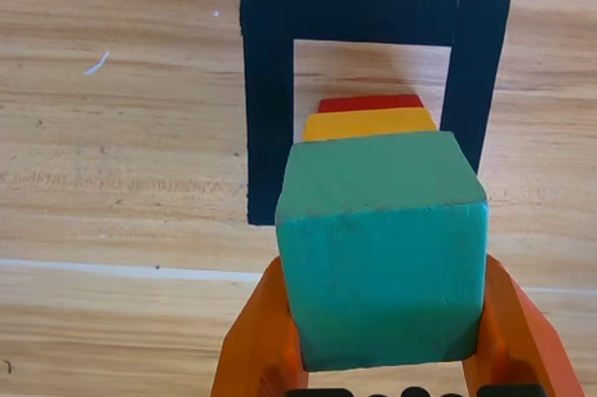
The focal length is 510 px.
Let's figure out how wide the green cube is. (Unit: centimetres) Tell me briefly.
About 4.1 centimetres across.
How far does the green cube lie from the point of view of this shot (centimetres)? Answer in a sentence.
The depth is 10.0 centimetres.
